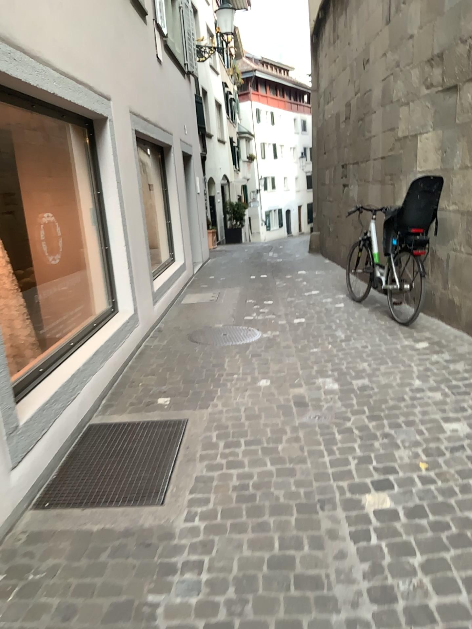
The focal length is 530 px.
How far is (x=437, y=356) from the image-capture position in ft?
13.2

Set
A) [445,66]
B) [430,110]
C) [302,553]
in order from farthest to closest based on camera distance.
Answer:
[430,110] → [445,66] → [302,553]

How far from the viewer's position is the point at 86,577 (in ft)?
6.76

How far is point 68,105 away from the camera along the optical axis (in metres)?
3.62

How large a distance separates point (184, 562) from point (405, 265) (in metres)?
3.56

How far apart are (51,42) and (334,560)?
3288 millimetres

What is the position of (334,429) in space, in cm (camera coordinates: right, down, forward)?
(56, 68, 306)

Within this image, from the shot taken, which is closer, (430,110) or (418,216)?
(418,216)

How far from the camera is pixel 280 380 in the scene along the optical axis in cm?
393

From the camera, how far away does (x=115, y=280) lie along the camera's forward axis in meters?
4.84

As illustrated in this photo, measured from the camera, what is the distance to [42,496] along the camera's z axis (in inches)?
103

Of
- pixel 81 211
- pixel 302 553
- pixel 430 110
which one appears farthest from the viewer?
pixel 430 110

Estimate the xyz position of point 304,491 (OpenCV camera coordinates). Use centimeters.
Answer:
(32, 84, 250)

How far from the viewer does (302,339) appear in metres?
4.89

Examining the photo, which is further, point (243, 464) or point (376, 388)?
point (376, 388)

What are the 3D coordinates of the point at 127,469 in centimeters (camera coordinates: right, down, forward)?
(-58, 84, 283)

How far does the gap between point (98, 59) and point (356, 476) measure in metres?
3.73

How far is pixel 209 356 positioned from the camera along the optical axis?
460 cm

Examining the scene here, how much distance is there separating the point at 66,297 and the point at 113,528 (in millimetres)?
1908

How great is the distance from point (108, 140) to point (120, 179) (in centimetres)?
34

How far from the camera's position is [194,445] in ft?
10.0

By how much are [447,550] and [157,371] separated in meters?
2.75

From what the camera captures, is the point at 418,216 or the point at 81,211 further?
the point at 418,216
